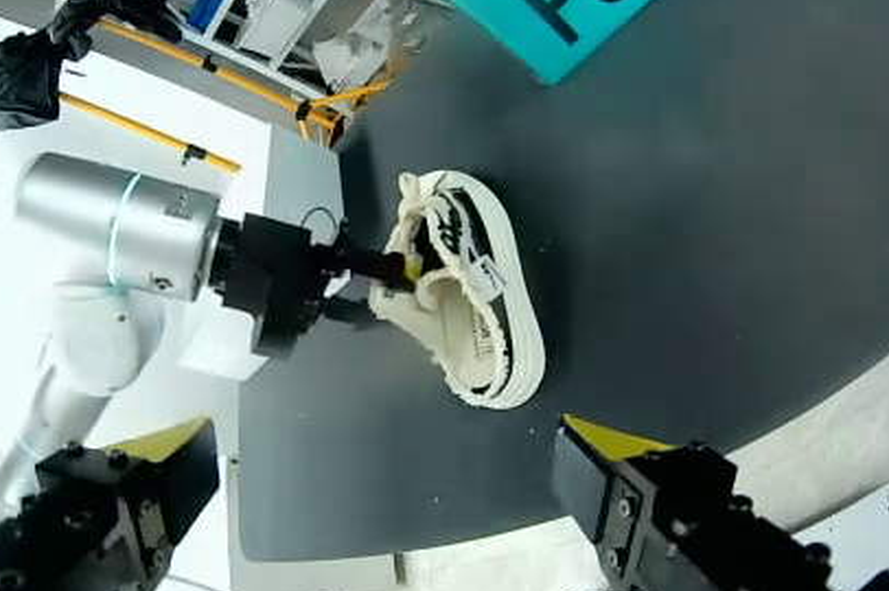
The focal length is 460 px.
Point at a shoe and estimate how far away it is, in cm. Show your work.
Pixel: (469, 314)
Endpoints: (376, 313), (519, 274)
Apparent span = sqrt((519 - 376)^2 + (313 - 274)^2) = 148 px
Real span ≈ 12.7 cm
Depth = focal length * real span / apparent span = 460 * 12.7 / 148 = 39.5 cm
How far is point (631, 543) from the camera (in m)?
0.07
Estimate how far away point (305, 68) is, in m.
2.69
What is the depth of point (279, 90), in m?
2.50
